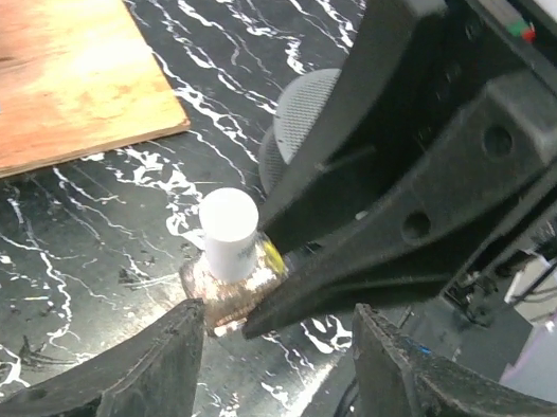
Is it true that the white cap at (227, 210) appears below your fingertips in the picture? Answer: no
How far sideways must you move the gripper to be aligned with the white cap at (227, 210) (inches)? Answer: left 0.5 in
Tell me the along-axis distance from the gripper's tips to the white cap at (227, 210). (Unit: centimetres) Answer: 0.7 cm
